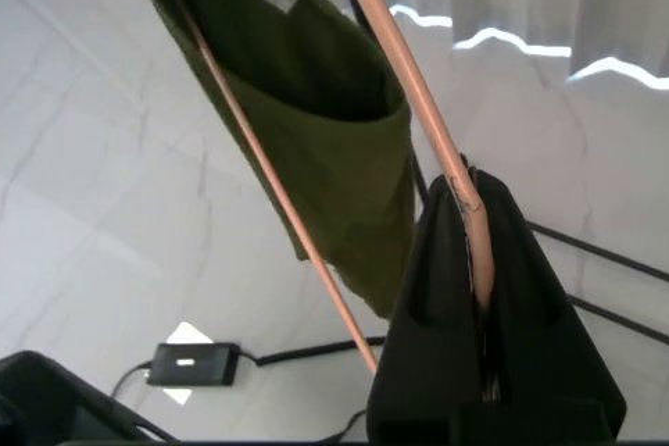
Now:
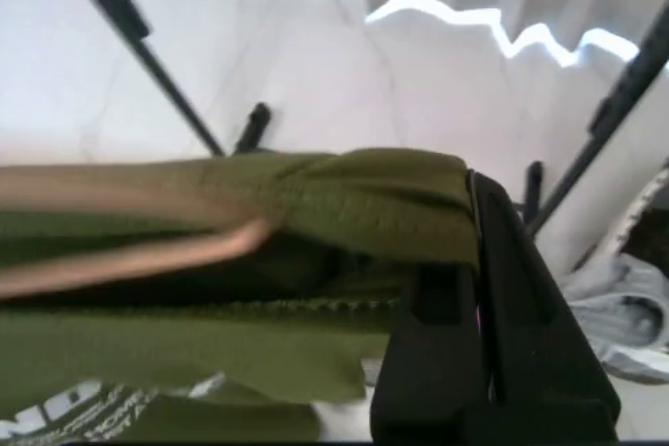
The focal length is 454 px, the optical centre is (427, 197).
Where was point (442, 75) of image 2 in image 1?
[637, 141]
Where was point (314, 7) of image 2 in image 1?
[516, 66]
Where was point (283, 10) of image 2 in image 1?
[488, 67]
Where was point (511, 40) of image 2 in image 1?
out of view
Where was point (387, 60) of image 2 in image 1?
[582, 121]
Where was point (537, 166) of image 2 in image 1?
out of view
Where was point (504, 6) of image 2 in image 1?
out of view
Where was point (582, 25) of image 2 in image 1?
out of view
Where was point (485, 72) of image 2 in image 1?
out of view
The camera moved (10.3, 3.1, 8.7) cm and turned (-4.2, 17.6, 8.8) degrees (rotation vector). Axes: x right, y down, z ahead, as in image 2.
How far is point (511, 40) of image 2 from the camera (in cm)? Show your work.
Match in image 1: out of view, so can't triangulate
Estimated depth ≈ 131.4 cm
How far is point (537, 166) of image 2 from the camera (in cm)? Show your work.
Match in image 1: out of view, so can't triangulate
Estimated depth ≈ 111.9 cm
